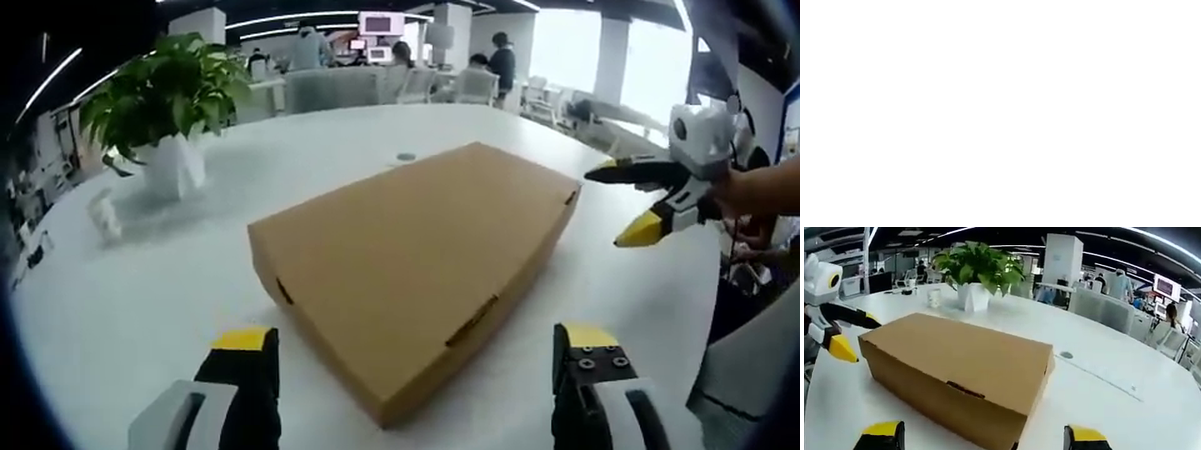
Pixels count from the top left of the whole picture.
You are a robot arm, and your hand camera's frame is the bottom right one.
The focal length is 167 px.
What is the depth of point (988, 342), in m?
0.239
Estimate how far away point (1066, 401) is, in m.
0.260
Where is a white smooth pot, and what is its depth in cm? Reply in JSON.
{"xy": [973, 297], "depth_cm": 67.1}
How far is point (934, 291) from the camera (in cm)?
72.5
